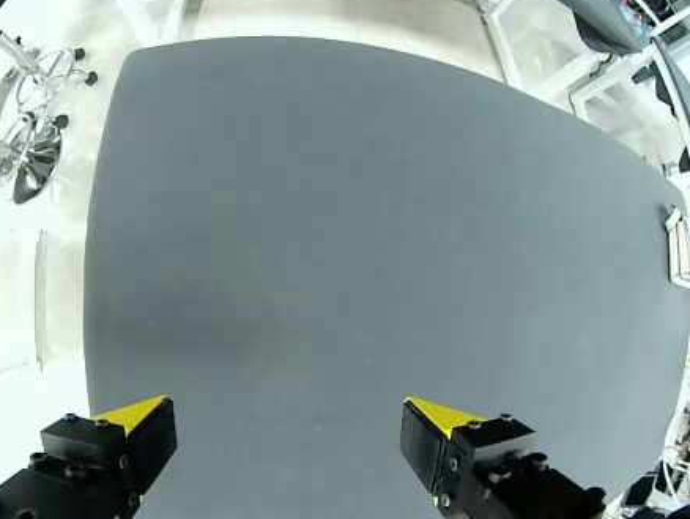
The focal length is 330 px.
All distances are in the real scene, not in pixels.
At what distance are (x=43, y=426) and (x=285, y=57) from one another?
58.57 inches

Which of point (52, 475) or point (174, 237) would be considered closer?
point (52, 475)

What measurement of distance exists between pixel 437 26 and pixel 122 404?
1761 mm

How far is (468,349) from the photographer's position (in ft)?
1.036

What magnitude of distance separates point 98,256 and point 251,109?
0.203 metres

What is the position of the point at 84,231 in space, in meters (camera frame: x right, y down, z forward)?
(-0.911, -0.124, 0.917)

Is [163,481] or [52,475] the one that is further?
[163,481]

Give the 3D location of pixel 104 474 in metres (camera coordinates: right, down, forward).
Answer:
(-0.058, 0.054, 0.054)

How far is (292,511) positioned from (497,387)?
0.831 ft

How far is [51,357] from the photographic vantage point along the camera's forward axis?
2.735 ft

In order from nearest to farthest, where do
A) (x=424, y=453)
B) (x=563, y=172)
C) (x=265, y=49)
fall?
(x=424, y=453) < (x=265, y=49) < (x=563, y=172)

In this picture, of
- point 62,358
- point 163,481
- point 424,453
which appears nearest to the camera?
point 424,453

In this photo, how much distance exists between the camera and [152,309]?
0.842ft

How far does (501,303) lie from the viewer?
12.92 inches

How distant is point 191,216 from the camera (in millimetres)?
271

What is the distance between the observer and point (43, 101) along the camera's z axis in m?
0.783

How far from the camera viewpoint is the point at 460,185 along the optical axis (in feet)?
1.079

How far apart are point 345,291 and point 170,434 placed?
0.206 meters

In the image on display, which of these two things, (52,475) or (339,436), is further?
(339,436)

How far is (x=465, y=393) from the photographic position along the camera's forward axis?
1.024 ft

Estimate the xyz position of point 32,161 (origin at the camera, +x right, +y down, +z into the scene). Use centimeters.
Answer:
(-116.5, -42.5, 81.7)

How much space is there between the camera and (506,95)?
1.185 feet

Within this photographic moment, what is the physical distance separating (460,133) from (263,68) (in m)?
0.218
